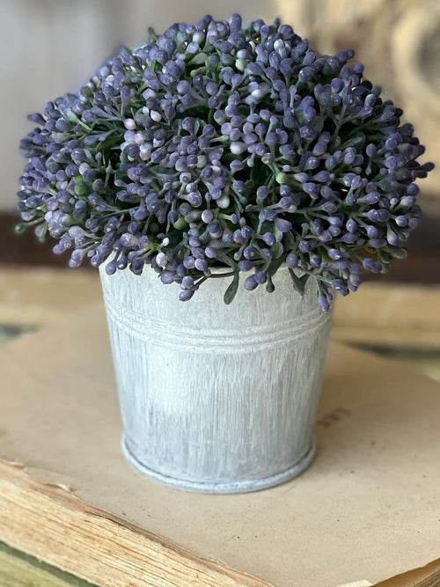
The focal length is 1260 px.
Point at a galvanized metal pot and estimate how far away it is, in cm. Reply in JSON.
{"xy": [216, 380], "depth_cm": 44.0}
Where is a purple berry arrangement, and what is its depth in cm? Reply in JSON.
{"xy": [225, 162], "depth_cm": 40.8}
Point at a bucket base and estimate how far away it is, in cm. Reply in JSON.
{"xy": [221, 486], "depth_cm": 45.8}
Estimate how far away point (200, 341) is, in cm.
43.3
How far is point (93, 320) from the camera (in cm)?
60.2
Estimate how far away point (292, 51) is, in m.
0.42
